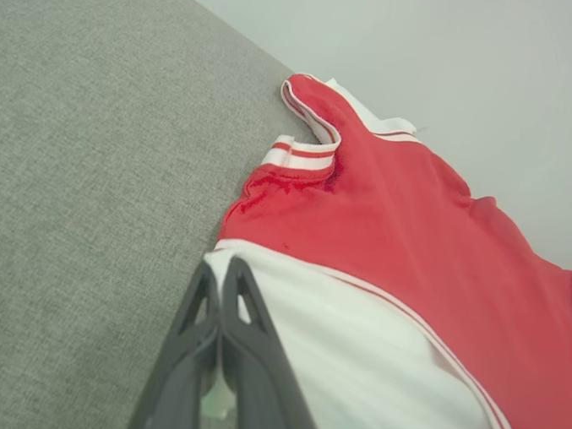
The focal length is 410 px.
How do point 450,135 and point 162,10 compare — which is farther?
point 450,135

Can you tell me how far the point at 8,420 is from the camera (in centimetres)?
10.8

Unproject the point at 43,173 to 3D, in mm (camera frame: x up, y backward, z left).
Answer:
(18, -161, 103)

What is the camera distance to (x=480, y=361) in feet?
0.848

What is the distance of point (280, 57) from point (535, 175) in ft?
1.442

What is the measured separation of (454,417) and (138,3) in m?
0.330

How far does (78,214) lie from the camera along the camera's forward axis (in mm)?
161

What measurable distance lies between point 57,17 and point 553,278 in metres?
0.477

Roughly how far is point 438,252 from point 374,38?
15.57 inches

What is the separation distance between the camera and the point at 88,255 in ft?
0.503

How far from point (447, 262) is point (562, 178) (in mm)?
512

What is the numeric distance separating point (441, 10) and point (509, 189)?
12.07 inches

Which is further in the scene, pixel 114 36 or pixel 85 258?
pixel 114 36

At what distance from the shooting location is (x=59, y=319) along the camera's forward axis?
5.26 inches

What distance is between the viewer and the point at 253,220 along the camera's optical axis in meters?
0.218

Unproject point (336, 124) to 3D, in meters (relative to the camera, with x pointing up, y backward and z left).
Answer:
(0.071, -0.344, -0.038)

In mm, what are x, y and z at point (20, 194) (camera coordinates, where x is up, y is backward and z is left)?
(9, -150, 106)

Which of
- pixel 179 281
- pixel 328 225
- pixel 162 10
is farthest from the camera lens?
pixel 162 10

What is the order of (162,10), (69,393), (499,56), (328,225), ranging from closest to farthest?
(69,393) → (328,225) → (162,10) → (499,56)

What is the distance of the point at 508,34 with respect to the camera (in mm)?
603

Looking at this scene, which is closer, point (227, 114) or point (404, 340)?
point (404, 340)

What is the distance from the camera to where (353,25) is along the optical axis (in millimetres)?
599

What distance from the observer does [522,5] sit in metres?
0.586
